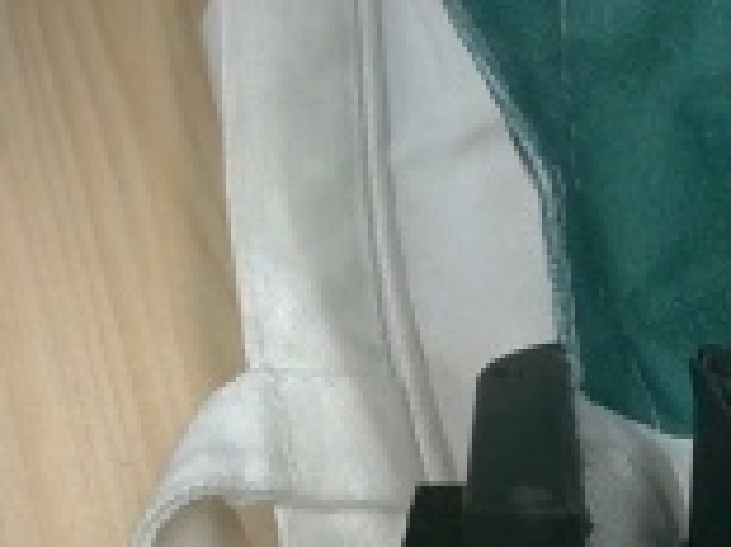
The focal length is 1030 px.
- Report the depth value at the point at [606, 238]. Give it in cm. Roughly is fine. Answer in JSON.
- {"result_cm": 16}
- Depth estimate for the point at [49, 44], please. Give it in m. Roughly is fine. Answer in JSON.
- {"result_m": 0.24}
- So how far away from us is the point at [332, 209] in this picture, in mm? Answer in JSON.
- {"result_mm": 190}
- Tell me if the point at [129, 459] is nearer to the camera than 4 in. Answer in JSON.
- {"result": false}
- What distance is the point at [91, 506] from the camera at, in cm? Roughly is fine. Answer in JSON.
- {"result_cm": 19}
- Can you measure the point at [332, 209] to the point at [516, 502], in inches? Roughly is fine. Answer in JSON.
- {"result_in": 5}
